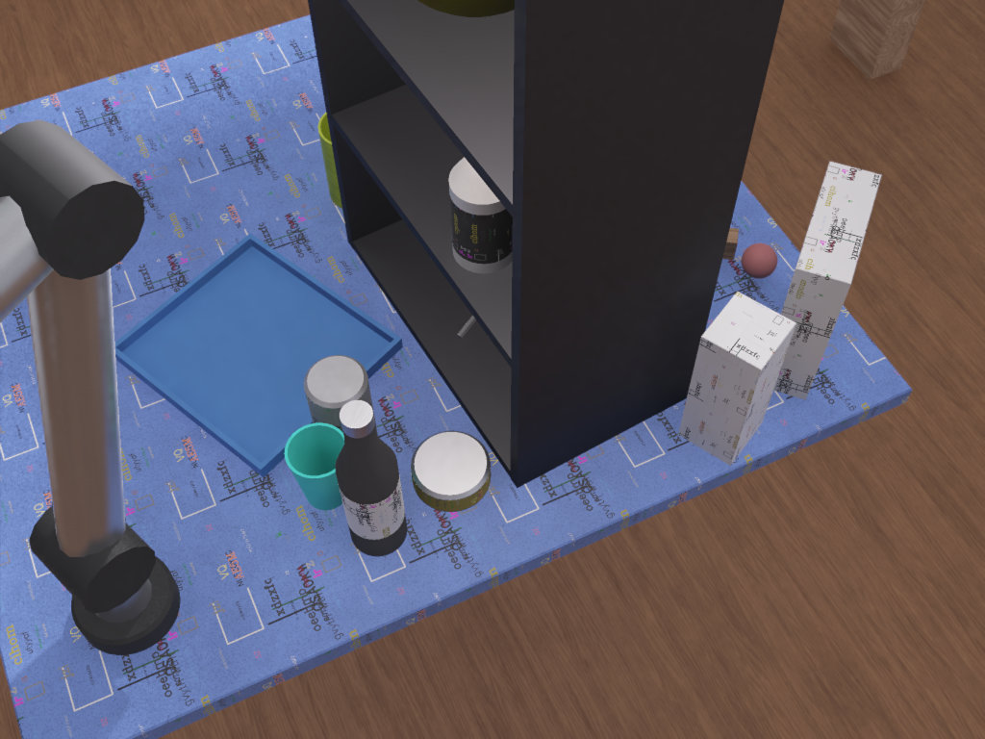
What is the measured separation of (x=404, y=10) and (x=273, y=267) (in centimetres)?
47.8

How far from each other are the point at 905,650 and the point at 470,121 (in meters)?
1.301

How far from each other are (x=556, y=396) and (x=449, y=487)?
0.161 m

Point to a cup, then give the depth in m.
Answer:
(316, 459), 1.256 m

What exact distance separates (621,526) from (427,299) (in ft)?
1.175

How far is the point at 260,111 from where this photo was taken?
5.257 feet

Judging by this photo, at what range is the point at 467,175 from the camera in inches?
41.82

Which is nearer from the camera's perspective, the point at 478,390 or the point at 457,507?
the point at 457,507

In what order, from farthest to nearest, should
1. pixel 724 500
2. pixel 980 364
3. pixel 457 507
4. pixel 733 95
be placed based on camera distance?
pixel 980 364 → pixel 724 500 → pixel 457 507 → pixel 733 95

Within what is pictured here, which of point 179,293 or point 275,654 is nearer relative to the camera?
point 275,654

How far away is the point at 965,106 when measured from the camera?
2566mm

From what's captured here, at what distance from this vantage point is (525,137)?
0.841 metres

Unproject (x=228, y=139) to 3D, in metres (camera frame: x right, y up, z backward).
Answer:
(-0.353, 0.308, -1.573)

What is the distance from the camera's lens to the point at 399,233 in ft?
4.782

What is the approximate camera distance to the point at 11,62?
2.672m

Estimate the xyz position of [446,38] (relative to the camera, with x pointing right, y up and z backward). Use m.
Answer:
(-0.040, 0.290, -1.029)

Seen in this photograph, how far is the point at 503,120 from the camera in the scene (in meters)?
0.971

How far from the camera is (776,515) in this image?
2009 mm

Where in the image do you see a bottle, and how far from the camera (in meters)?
(478, 222), 1.089 meters
